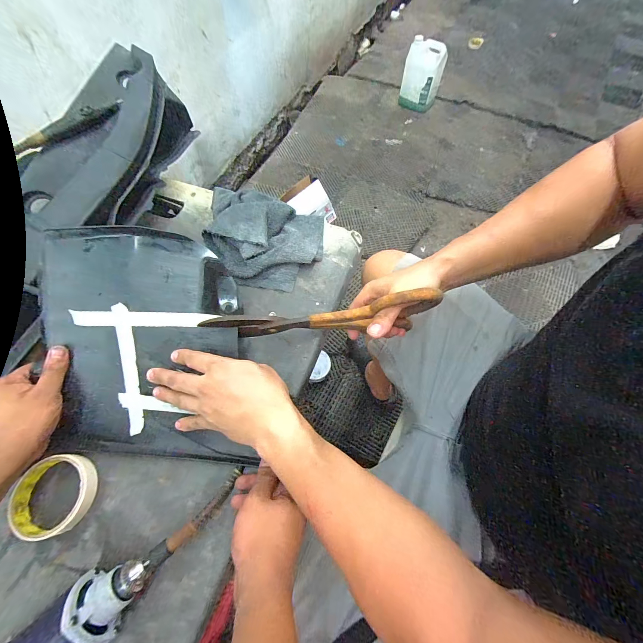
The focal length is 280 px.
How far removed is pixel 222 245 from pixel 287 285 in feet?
0.43

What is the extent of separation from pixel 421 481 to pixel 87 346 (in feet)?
1.59

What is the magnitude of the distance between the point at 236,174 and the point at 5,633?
66.58 inches

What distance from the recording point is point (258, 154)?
1619 mm

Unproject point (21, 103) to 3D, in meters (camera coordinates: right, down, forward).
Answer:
(-0.761, -0.553, 0.718)

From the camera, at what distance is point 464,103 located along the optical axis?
172.6cm

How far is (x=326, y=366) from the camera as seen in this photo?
0.98m

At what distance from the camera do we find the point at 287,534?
0.25 m

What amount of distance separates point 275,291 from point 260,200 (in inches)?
6.32

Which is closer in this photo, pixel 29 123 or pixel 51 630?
pixel 51 630

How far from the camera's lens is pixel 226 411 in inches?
11.69

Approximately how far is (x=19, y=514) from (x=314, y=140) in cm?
176.4

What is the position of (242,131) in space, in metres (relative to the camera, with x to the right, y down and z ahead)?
(-0.412, -0.988, 1.467)

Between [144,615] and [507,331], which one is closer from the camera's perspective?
[144,615]

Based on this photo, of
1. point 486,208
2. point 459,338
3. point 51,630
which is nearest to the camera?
point 51,630

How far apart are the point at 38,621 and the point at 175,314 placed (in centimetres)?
33.9

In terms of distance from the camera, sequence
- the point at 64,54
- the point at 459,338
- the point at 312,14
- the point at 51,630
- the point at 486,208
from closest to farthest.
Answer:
the point at 51,630 < the point at 459,338 < the point at 64,54 < the point at 486,208 < the point at 312,14

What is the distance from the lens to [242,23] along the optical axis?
4.364 ft

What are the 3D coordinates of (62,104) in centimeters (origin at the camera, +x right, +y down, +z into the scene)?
(-70.3, -59.0, 76.8)

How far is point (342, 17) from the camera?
1870 mm

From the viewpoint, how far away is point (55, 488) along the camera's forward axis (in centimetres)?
34.2

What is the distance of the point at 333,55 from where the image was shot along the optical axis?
2.01 metres
